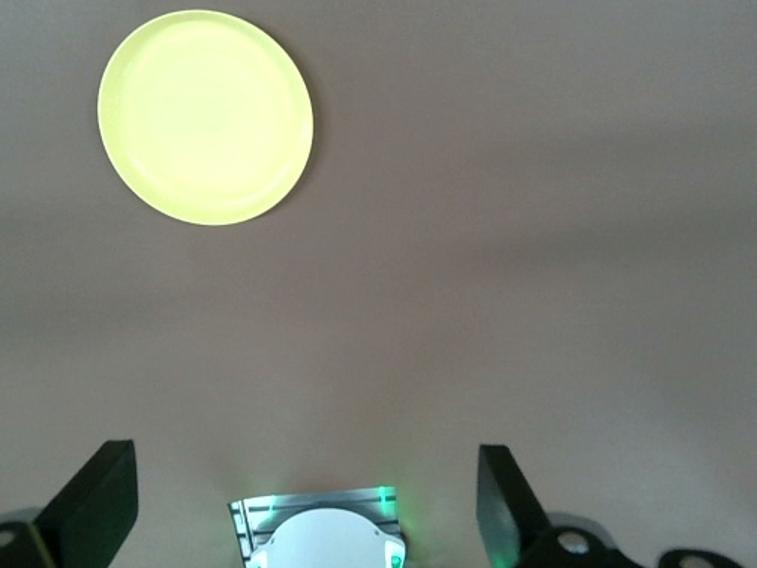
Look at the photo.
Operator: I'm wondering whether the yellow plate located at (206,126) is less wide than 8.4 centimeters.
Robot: no
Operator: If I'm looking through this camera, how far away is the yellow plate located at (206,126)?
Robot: about 20.2 inches
